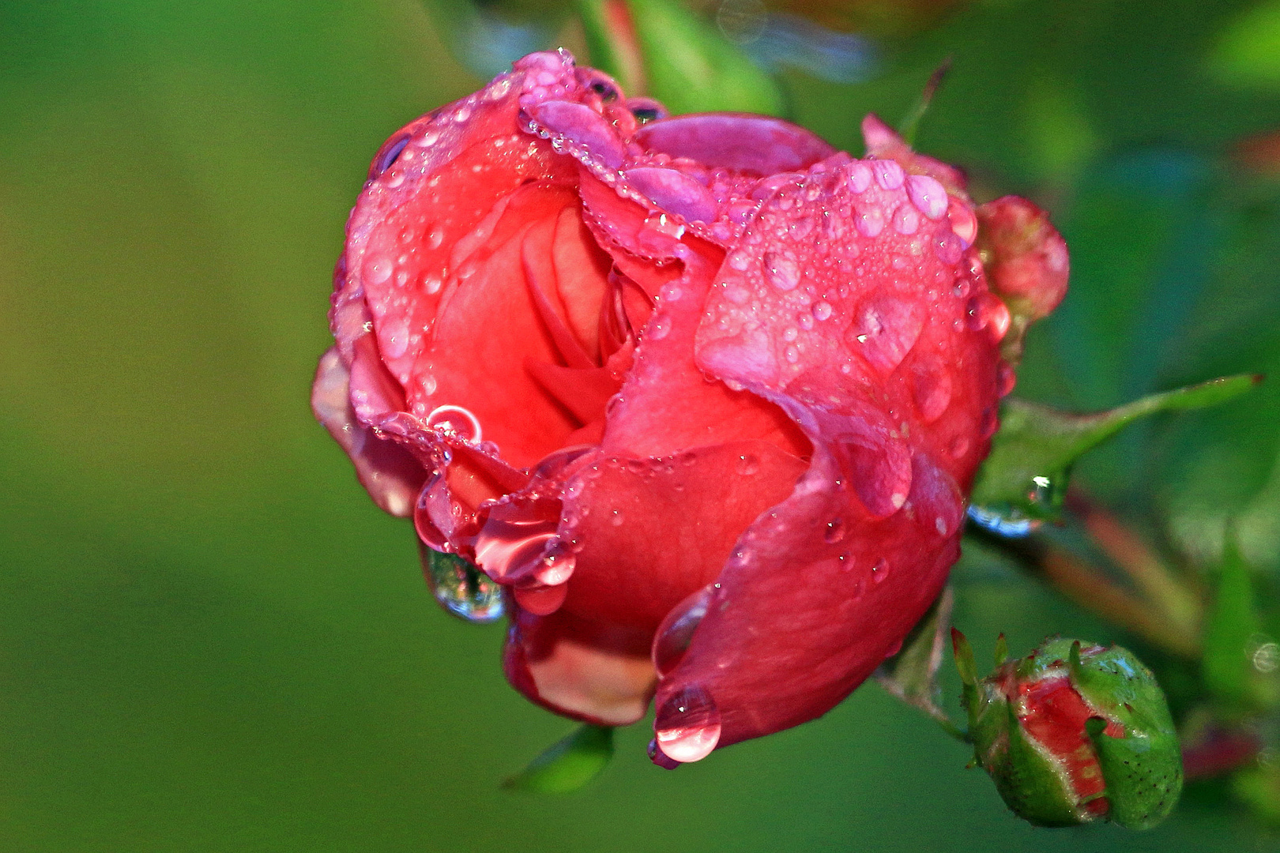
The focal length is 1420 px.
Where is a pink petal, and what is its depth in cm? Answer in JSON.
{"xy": [735, 140], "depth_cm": 9.5}
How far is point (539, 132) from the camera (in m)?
0.09
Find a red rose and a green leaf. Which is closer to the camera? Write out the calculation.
Red rose: at (667, 392), depth ≈ 8.4 cm
Green leaf: at (1060, 444), depth ≈ 10.4 cm
Depths: 8.4 < 10.4
Answer: red rose
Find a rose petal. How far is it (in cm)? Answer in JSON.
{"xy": [809, 607], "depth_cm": 8.4}
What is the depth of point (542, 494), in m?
0.09
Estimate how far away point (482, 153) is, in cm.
9.2
